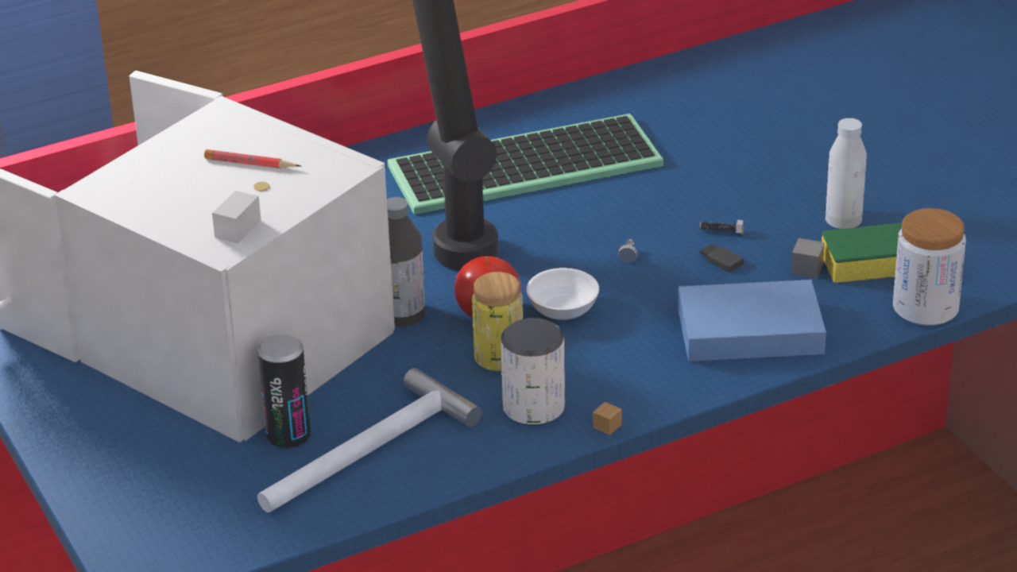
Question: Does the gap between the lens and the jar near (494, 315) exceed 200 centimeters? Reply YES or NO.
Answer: YES

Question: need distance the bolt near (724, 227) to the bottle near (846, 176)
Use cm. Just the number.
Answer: 17

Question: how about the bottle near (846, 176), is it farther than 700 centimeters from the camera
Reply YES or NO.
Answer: NO

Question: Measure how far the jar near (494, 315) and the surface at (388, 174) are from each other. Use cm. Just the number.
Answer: 50

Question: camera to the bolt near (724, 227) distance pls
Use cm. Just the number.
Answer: 322

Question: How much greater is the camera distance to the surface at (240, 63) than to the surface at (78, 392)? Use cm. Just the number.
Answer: 254

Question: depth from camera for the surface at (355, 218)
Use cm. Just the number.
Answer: 291

